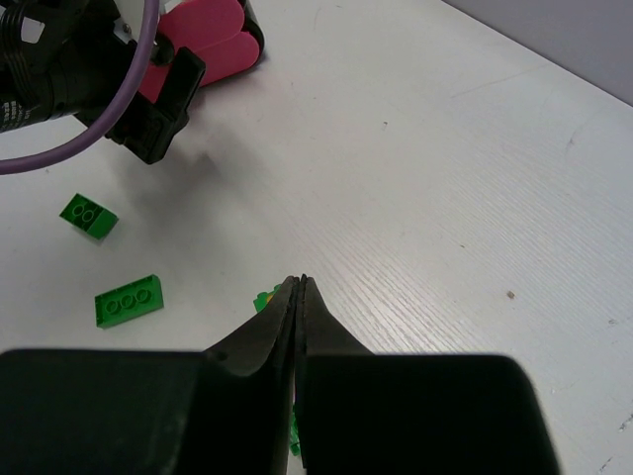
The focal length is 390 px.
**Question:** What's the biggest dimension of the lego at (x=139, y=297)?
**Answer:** 6.7 centimetres

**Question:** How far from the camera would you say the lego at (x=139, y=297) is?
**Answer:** 37.2 centimetres

